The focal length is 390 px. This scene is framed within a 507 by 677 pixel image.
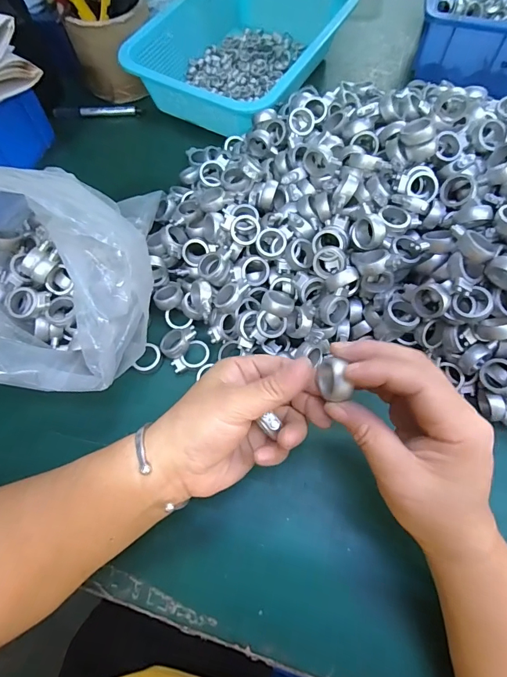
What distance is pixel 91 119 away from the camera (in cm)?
47.3

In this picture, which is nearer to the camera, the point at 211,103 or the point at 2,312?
the point at 2,312

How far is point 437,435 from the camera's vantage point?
0.680ft

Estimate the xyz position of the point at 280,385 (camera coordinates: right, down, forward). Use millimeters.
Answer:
(16, 27, 232)

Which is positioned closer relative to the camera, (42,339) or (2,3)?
(42,339)

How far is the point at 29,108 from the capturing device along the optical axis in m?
0.400

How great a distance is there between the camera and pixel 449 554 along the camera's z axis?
218 mm

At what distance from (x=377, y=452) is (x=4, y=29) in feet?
1.453

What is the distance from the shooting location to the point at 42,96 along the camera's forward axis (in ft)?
1.457

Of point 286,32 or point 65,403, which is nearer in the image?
point 65,403

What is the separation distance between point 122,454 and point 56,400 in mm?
123

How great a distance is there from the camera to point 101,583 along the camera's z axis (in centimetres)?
28.5

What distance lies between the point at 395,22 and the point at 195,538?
0.711 metres

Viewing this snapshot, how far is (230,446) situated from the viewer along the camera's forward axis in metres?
0.238

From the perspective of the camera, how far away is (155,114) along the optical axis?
0.474 m

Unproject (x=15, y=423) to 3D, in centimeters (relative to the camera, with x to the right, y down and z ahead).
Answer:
(-19.6, 7.0, 32.6)

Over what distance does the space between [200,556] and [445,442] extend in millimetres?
191

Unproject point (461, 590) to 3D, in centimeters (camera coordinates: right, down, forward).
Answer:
(11.6, 13.9, 22.4)

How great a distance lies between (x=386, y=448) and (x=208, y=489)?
0.113 meters

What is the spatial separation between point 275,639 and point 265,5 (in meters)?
0.686

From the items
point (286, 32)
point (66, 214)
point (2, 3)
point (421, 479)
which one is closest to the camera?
point (421, 479)

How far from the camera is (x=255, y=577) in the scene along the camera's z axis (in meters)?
0.284

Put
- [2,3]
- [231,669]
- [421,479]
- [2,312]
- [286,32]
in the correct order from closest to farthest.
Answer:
1. [421,479]
2. [2,312]
3. [2,3]
4. [231,669]
5. [286,32]
